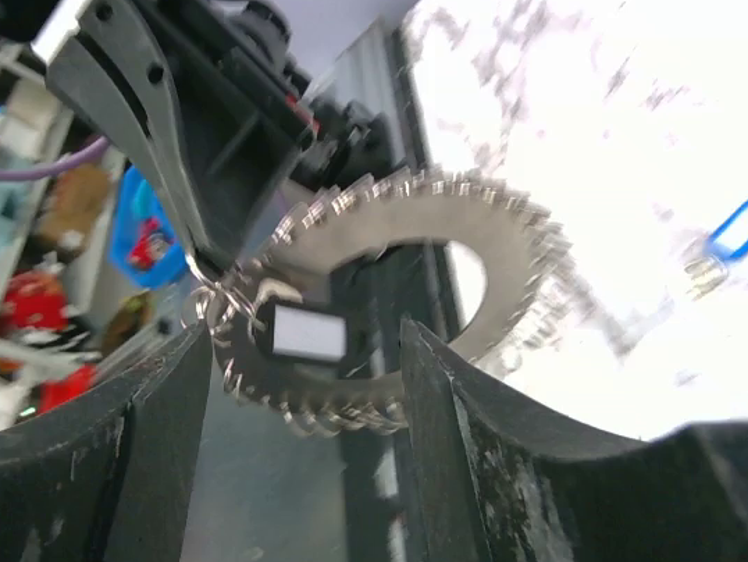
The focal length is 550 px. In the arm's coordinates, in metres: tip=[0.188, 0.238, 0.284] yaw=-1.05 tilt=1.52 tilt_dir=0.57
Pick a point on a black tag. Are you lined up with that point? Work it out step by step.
Black tag: at (303, 333)
Going straight down, the gripper lands at: (676, 490)
Gap right in the image ≈ -0.012 m
Gap up in the image ≈ 0.008 m
Image right, in the arm's axes = (cos(yaw), sin(yaw)) = (cos(-1.05), sin(-1.05)) = (0.498, -0.867)
Image up, in the arm's axes = (-sin(yaw), cos(yaw)) = (0.867, 0.498)
Move = gap right × image right + gap up × image up = -0.012 × (0.498, -0.867) + 0.008 × (0.867, 0.498) = (0.001, 0.014) m
Goal = tip + move = (0.188, 0.238) + (0.001, 0.014) = (0.189, 0.252) m
Length of the move = √(0.001² + 0.014²) = 0.014 m
Lined up (within 0.02 m)? 0.014 < 0.02, so yes
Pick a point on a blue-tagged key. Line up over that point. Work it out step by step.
Blue-tagged key: at (738, 235)
Going straight down, the gripper lands at: (676, 490)
Gap right in the image ≈ 0.085 m
Gap up in the image ≈ 0.126 m
Image right, in the arm's axes = (cos(yaw), sin(yaw)) = (cos(-1.05), sin(-1.05)) = (0.498, -0.867)
Image up, in the arm's axes = (-sin(yaw), cos(yaw)) = (0.867, 0.498)
Move = gap right × image right + gap up × image up = 0.085 × (0.498, -0.867) + 0.126 × (0.867, 0.498) = (0.152, -0.011) m
Goal = tip + move = (0.188, 0.238) + (0.152, -0.011) = (0.340, 0.227) m
Length of the move = √(0.152² + (-0.011)²) = 0.152 m
Lined up to begin with (within 0.02 m)? 0.152 ≥ 0.02, so no
